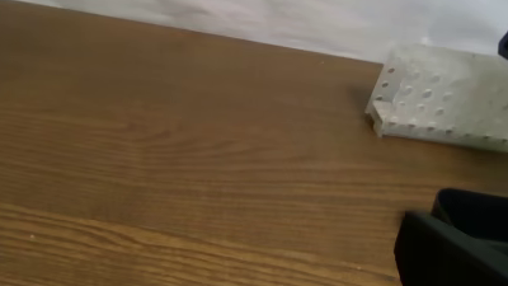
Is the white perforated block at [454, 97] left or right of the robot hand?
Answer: right
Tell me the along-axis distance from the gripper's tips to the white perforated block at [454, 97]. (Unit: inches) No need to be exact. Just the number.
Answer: 13
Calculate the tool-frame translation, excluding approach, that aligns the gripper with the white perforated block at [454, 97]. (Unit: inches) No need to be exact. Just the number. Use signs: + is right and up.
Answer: 10, -5
